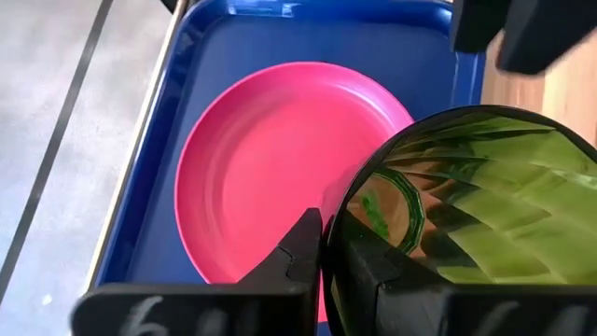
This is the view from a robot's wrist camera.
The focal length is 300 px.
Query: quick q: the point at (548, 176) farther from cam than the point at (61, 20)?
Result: no
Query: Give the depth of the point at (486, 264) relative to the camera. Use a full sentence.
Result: The estimated depth of the point at (486, 264) from the camera is 0.125 m.
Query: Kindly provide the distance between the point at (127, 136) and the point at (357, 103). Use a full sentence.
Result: distance from the point at (127, 136) to the point at (357, 103) is roughly 1.431 m
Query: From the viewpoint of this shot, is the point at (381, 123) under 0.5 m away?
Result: yes
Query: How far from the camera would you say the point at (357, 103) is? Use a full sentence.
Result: Seen from the camera, the point at (357, 103) lies at a depth of 0.311 m.
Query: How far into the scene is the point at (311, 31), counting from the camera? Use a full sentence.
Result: The camera depth at the point at (311, 31) is 0.364 m.
